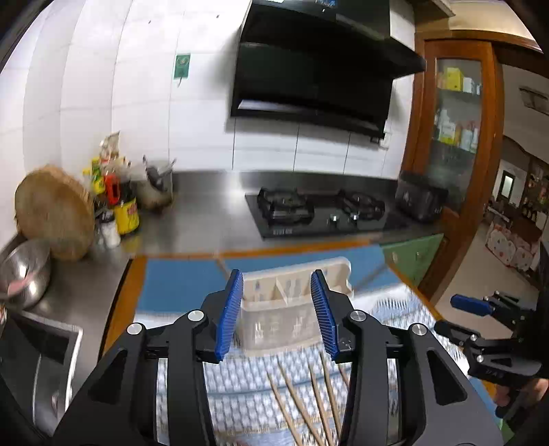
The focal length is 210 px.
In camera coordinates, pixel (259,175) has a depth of 42.1 inches.
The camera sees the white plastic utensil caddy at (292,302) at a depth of 10.4 inches.
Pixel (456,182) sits 37.7 inches from the camera.
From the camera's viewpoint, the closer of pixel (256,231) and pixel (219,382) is pixel (219,382).
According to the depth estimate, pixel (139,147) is 32.9 inches from the camera.
